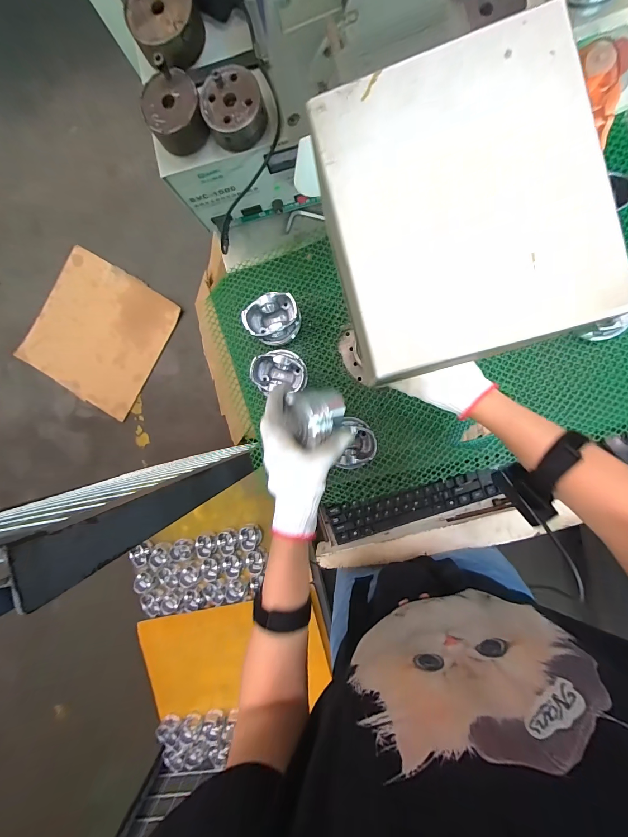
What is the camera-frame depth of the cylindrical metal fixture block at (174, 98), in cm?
38.3
